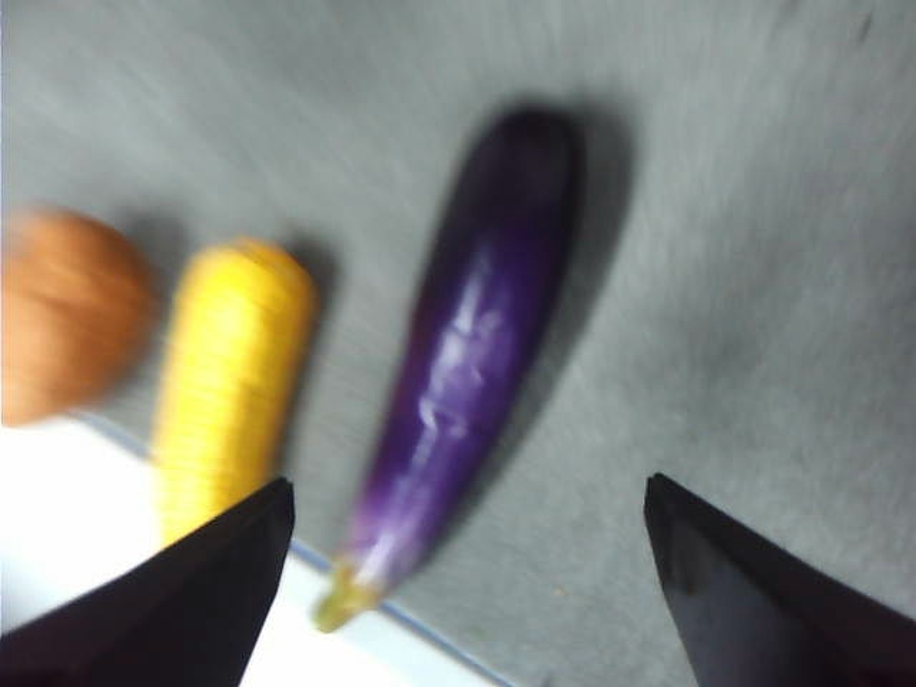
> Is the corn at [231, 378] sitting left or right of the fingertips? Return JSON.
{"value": "left"}
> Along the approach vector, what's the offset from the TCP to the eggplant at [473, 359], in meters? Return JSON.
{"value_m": 0.087}
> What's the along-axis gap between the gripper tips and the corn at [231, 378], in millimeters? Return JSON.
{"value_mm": 114}
